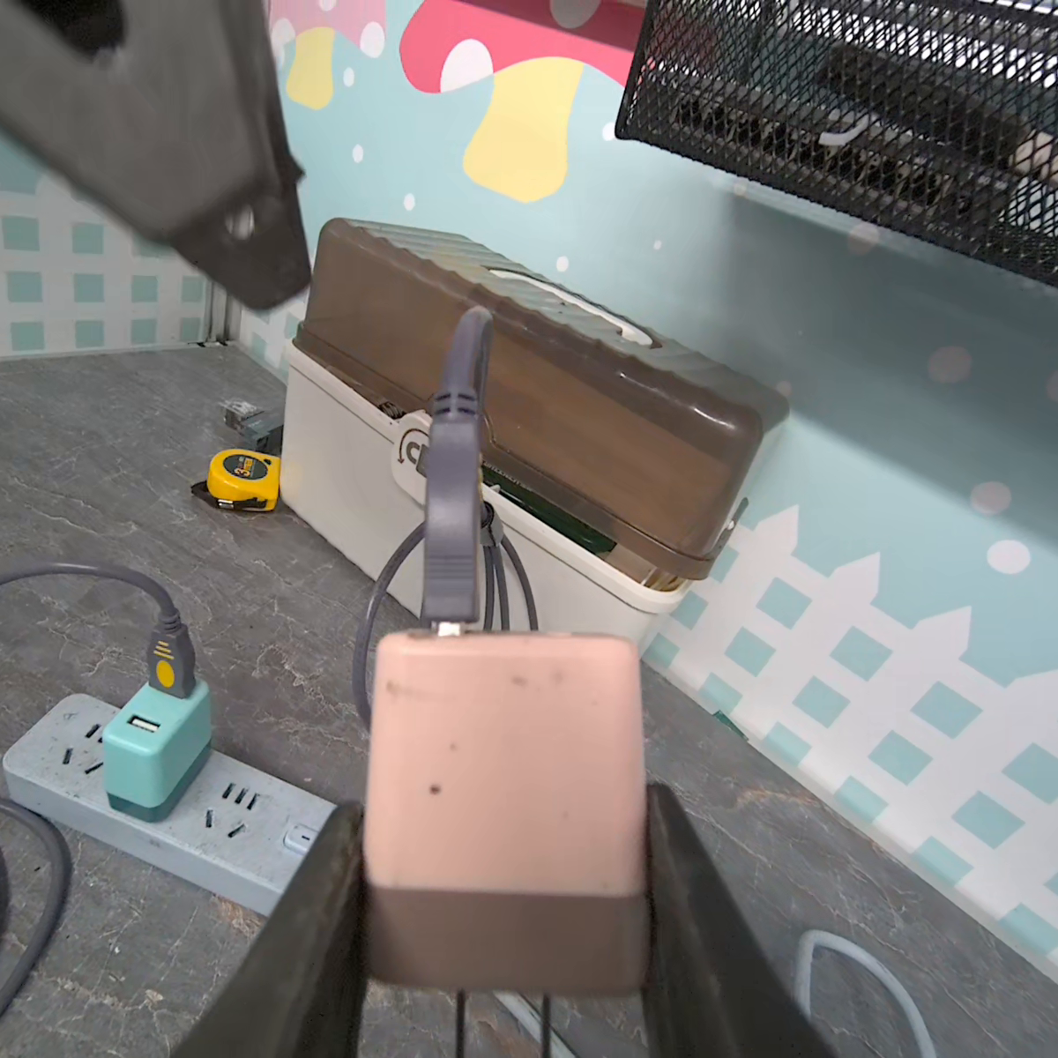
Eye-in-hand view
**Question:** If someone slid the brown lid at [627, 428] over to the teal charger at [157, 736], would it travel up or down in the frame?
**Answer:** down

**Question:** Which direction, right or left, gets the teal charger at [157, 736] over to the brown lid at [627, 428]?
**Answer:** right

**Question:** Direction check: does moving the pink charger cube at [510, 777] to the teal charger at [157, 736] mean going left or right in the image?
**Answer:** left

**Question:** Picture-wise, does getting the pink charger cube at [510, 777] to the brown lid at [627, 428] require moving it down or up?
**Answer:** up

